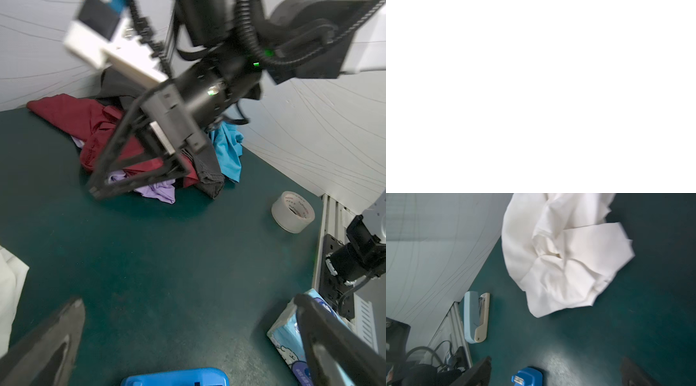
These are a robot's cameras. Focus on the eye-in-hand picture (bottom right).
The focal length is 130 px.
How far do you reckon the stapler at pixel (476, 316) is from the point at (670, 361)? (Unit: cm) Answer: 48.1
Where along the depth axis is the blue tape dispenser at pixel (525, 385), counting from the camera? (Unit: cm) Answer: 25.2
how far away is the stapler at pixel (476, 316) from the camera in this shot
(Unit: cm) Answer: 45.1
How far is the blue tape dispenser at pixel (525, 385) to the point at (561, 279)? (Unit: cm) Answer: 20.3
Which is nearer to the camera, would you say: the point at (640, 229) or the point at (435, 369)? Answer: point at (640, 229)
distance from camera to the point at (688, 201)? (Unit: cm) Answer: 19.9
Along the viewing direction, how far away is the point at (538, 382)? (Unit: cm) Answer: 25.5
